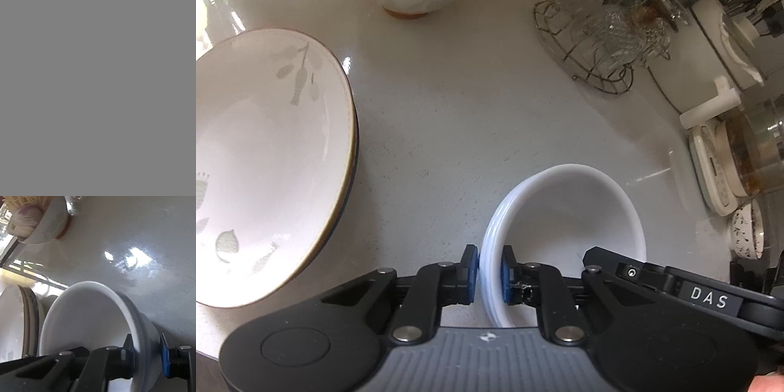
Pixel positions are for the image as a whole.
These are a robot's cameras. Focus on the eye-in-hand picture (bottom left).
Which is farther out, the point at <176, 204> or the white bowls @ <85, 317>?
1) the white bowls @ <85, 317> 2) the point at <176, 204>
2)
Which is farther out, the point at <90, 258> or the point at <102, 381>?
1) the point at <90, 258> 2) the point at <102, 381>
1)
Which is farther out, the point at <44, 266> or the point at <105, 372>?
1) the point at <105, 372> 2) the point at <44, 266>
2)
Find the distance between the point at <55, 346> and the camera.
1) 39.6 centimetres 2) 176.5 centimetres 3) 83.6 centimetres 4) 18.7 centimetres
4)
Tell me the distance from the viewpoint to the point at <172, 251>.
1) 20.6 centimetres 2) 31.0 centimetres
1)
